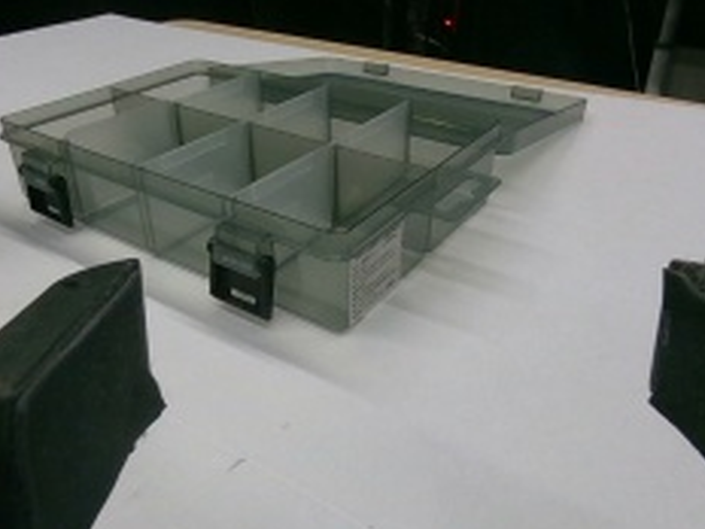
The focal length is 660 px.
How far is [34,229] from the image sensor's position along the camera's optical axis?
0.297m

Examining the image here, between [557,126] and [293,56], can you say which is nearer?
[557,126]

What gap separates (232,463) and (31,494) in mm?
126

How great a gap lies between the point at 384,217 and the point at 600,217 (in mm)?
134

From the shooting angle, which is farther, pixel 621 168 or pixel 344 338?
pixel 621 168

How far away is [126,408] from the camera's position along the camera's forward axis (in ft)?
0.274

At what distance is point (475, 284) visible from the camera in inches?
10.29

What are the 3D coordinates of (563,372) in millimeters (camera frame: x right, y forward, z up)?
(69, 217, -35)

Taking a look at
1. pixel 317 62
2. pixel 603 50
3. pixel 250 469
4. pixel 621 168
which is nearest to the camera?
pixel 250 469

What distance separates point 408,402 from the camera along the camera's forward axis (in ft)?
0.673

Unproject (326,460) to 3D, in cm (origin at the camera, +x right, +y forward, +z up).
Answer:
(-0.7, 18.5, -5.5)

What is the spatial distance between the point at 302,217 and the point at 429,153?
89 millimetres

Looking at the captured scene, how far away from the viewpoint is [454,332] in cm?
23.5

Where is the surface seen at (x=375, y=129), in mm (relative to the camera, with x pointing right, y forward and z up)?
(10, 296, 61)

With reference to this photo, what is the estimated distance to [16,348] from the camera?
0.224ft

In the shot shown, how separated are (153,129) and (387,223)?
148 mm

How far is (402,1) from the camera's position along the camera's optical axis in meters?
1.747

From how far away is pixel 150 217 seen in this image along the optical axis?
10.35 inches

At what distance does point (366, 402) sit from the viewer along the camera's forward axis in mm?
205

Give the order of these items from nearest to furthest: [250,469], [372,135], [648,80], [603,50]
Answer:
[250,469] → [372,135] → [648,80] → [603,50]

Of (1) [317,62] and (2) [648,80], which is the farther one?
(2) [648,80]

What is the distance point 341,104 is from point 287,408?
189 mm

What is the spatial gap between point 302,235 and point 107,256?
108 mm
